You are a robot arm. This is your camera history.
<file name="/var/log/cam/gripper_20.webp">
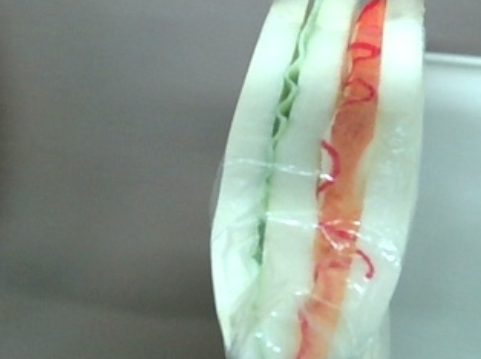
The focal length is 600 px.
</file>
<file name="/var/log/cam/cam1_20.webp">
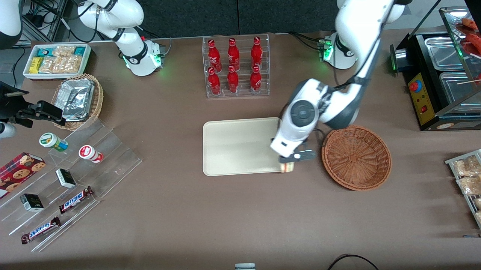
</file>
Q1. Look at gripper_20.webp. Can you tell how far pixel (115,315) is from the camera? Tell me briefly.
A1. Estimated at 33.4 cm.

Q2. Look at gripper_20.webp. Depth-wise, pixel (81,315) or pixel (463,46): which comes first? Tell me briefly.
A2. Should be pixel (463,46).

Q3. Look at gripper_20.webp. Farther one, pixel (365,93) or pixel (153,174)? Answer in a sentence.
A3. My answer is pixel (153,174).

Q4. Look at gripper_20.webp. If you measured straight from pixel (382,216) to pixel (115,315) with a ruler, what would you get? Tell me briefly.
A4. ~22.9 cm

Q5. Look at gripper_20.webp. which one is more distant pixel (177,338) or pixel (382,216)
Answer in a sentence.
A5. Pixel (177,338) is farther.

